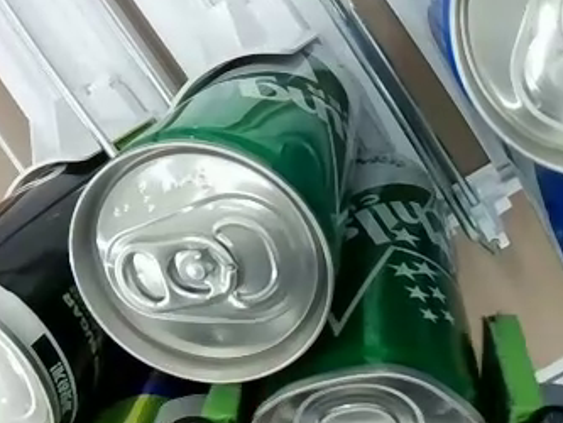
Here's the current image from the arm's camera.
(1) Depth comparison between the spot at pixel (411,234) and the spot at pixel (459,186): which is farther?
Solution: spot at pixel (459,186)
(2) Which has the larger distance to the camera, the spot at pixel (317,139) or the spot at pixel (492,107)?
Solution: spot at pixel (317,139)
(3) At what distance from the camera does the spot at pixel (247,315) appear in metres? Digits only.
Solution: 0.114
(4) Find the depth of the spot at pixel (428,393). (Unit: metres) Digits only.
Solution: 0.108
